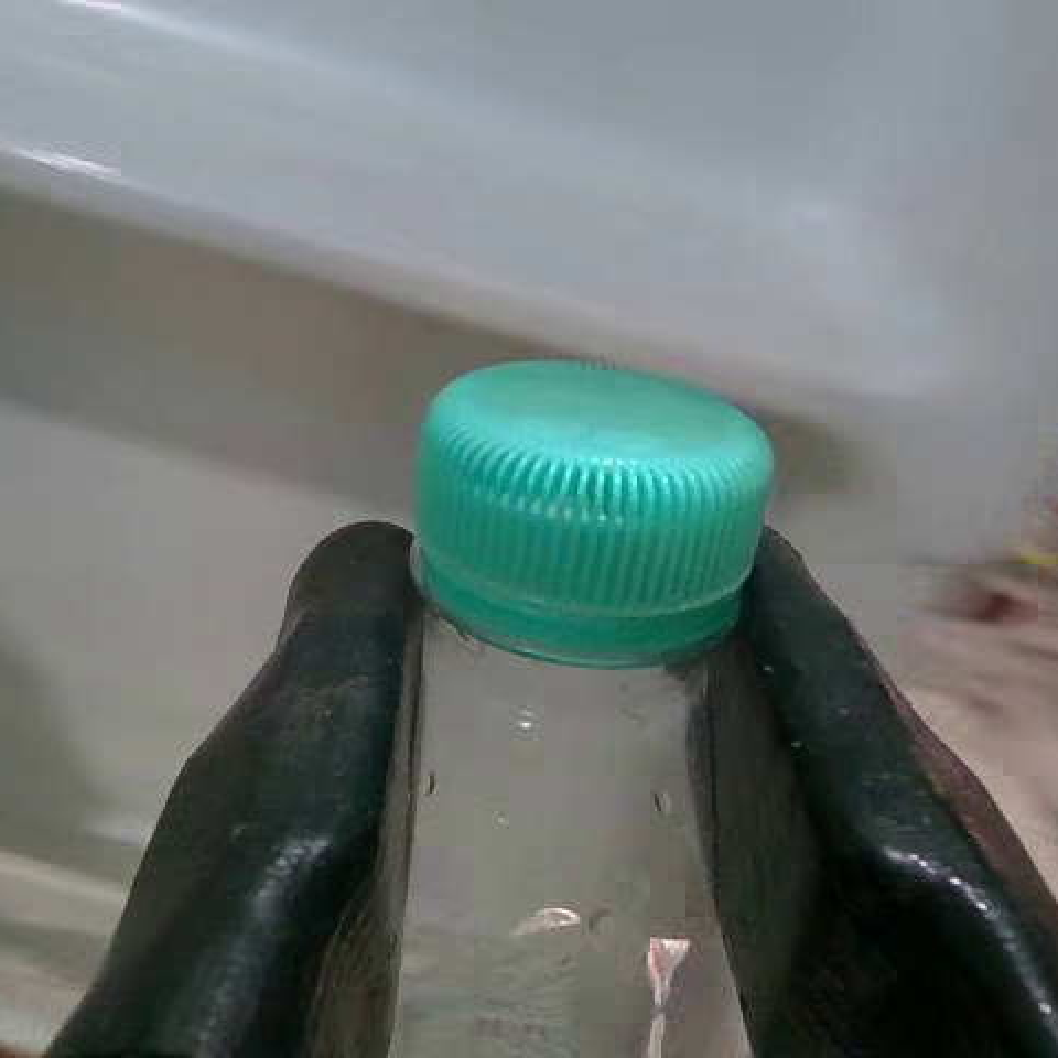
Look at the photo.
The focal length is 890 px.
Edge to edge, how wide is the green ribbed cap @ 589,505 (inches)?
Somewhere near 1.2 in.
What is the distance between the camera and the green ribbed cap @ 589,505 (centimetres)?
Maybe 6.7 cm.
